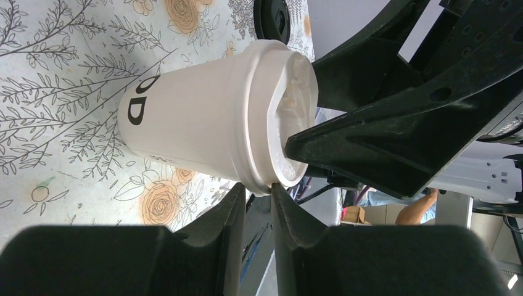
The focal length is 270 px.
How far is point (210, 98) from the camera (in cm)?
13.3
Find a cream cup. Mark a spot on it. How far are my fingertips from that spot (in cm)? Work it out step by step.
Where the fingertips would meet: pixel (258, 184), depth ≈ 14.9 cm
Cream cup: pixel (185, 123), depth ≈ 14.1 cm
Ahead = object depth - fingertip depth = 14.1 - 14.9 = -0.8 cm
Right of the fingertips ≈ -3.9 cm
Down from the fingertips ≈ -3.3 cm
Distance = √(ahead² + right² + down²) = √((-0.8)² + (-3.9)² + (-3.3)²) = 5.2 cm
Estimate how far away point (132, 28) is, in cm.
18.9
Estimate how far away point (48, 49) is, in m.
0.144
